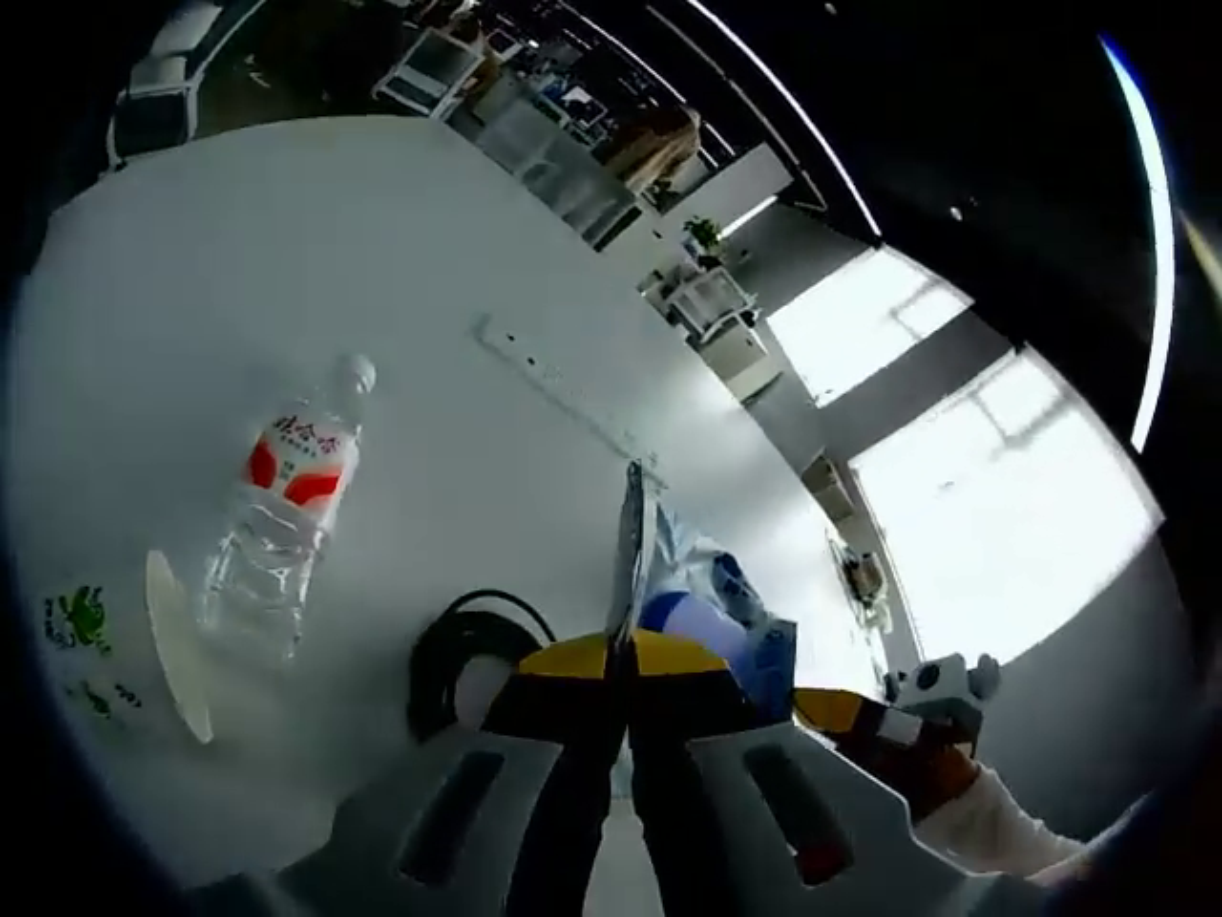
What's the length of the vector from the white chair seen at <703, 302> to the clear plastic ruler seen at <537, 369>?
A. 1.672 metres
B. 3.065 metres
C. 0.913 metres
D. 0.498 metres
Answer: B
